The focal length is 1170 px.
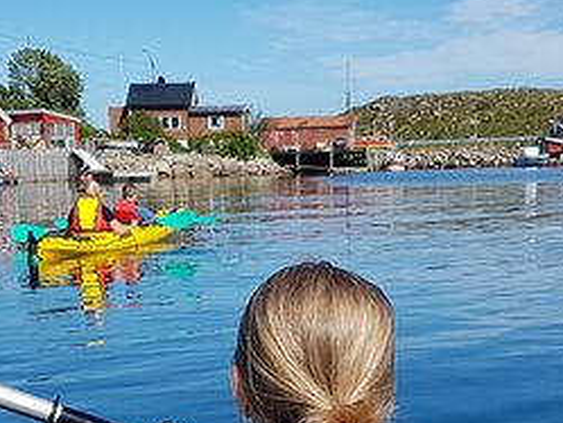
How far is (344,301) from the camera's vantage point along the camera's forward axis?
2.17 metres

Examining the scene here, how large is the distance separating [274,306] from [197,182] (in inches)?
2566

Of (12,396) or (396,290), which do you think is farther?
(396,290)

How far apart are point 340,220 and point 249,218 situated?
2552mm

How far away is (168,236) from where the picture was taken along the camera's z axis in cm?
2283

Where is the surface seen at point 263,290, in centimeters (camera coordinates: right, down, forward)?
(-3, 15, 222)

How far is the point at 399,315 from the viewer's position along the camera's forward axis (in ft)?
38.7

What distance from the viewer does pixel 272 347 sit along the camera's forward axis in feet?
7.11

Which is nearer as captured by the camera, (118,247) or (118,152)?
(118,247)

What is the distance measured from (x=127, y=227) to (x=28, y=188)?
1437 inches

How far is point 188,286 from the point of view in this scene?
48.8ft

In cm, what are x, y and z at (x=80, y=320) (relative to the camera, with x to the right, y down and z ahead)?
(-210, 113, 1210)

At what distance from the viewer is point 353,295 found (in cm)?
218

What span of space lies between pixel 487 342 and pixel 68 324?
4.26 metres

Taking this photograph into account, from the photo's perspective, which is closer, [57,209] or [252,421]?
[252,421]

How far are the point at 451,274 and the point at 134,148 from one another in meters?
64.4

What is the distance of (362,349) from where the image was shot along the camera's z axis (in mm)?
2153

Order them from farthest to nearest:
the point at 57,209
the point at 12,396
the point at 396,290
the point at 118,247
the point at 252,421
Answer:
1. the point at 57,209
2. the point at 118,247
3. the point at 396,290
4. the point at 12,396
5. the point at 252,421

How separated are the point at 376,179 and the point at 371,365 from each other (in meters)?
68.9

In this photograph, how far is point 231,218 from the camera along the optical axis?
30.4 meters

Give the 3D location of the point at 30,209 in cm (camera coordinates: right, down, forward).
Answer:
(-773, -6, 3596)

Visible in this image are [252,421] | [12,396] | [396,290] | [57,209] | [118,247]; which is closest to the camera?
[252,421]

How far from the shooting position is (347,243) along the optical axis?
866 inches
